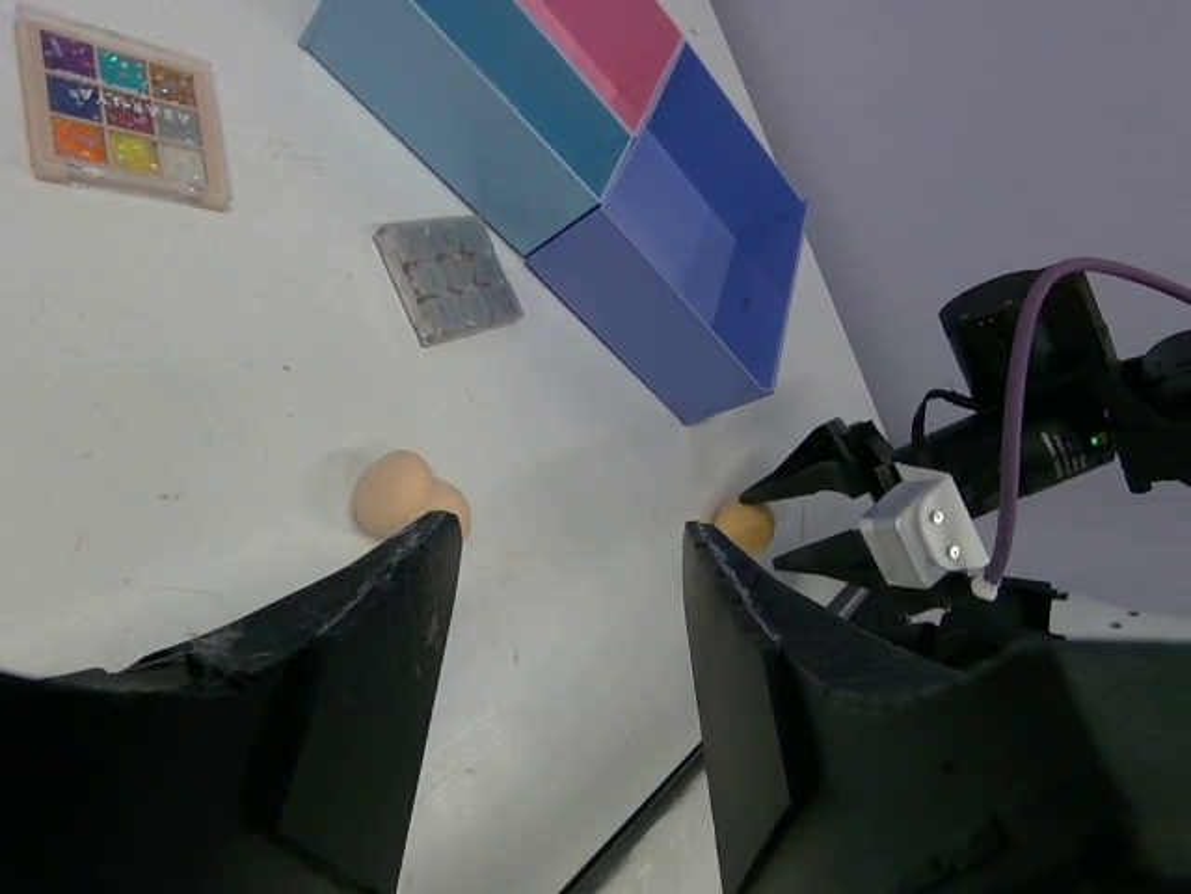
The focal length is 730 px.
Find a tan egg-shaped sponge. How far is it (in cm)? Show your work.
Location: (750, 526)
Opposite edges: (727, 503), (771, 543)
Apparent size = √((771 - 727)² + (543 - 503)²) = 59 px
Actual size ≈ 4.3 cm
Distance from the camera = focal length · actual size / apparent size = 730 · 4.3 / 59 = 53.2 cm
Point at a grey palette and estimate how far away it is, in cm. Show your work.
Location: (453, 287)
Opposite edges: (424, 220), (474, 334)
Apparent size = √((474 - 424)² + (334 - 220)²) = 124 px
Actual size ≈ 6.7 cm
Distance from the camera = focal length · actual size / apparent size = 730 · 6.7 / 124 = 39.4 cm
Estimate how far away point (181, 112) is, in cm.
32.2
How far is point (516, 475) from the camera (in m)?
0.406
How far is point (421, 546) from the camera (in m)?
0.123
